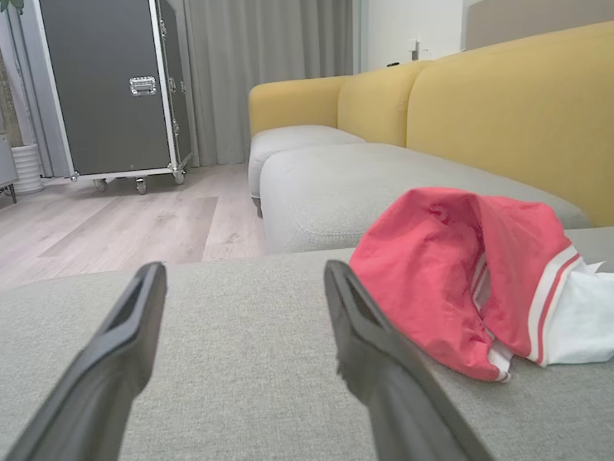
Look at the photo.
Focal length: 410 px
- At what distance from the camera does the garment at x=483, y=283 appear? Use a full sentence.
- From where the picture was taken, the garment at x=483, y=283 is about 0.33 metres away.
- The point at x=542, y=419 vs the point at x=26, y=34, which is nearer the lens? Use a full sentence.
- Between the point at x=26, y=34 and the point at x=542, y=419, the nearer to the camera turns out to be the point at x=542, y=419.
- So which is further, the point at x=467, y=198 or the point at x=118, y=54? Use a full sentence.
- Ranking the point at x=467, y=198 and the point at x=118, y=54 by depth, the farther comes out as the point at x=118, y=54.
